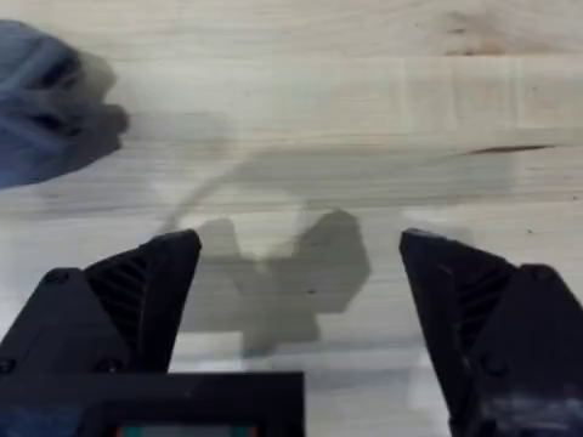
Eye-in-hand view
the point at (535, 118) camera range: 28 centimeters
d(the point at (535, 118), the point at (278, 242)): 18 centimeters
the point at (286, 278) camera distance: 27 centimeters
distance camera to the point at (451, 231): 28 centimeters
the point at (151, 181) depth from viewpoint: 26 centimeters
